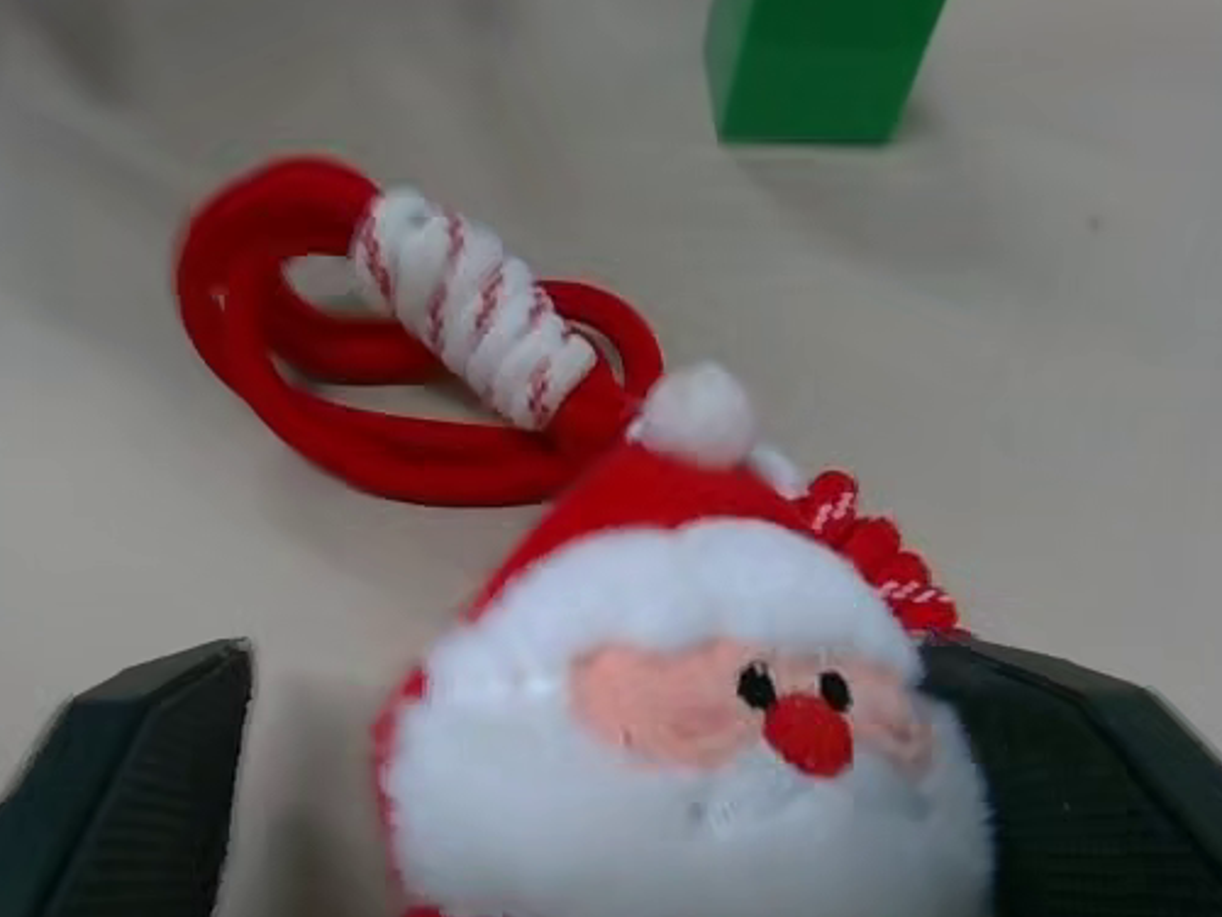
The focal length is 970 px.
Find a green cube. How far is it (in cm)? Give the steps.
Pixel: (820, 57)
Endpoints: (706, 65), (920, 65)
Size in pixels = 920 − 706 = 214 px
Real size ≈ 3.6 cm
Distance = focal length × real size ÷ size in pixels = 970 × 3.6 ÷ 214 = 16.3 cm
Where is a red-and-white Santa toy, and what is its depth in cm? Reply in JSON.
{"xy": [698, 788], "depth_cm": 7.7}
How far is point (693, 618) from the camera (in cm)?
8.7
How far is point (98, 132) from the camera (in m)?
0.162
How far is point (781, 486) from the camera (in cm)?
10.5
